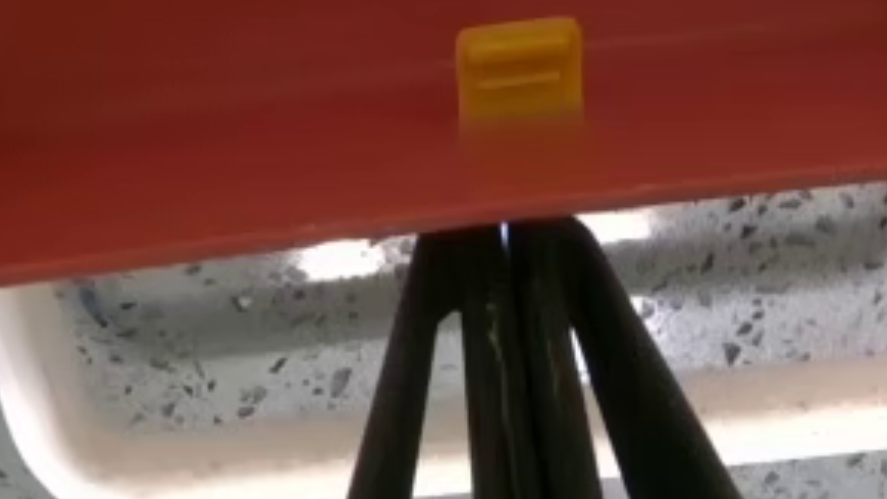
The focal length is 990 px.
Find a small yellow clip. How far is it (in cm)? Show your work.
Position in the image: (515, 56)
Opposite edges: (460, 73), (579, 65)
Size in pixels = sqrt((579 - 460)^2 + (73 - 65)^2) = 119 px
Actual size: about 1.4 cm
Distance from the camera = focal length * actual size / size in pixels = 990 * 1.4 / 119 = 11.6 cm
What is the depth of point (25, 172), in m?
0.133
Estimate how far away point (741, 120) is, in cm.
10.7
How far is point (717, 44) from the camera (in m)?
0.152
